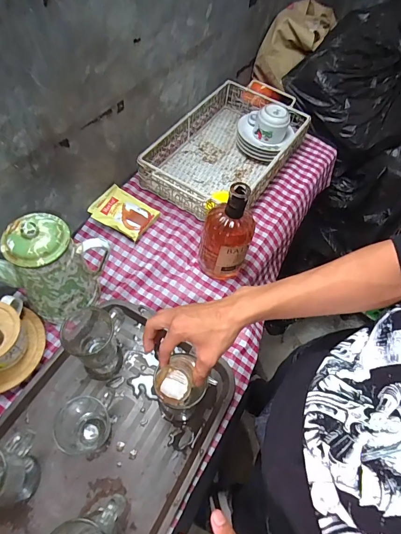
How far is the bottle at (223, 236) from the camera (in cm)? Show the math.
Opposite edges: (244, 183), (212, 278)
Real size ~ 18.5 cm
Size in the image = sqrt((244 - 212)**2 + (278 - 183)**2) = 100 px
Focal length ~ 330 px
Distance = focal length * real size / size in the image = 330 * 18.5 / 100 = 61.0 cm
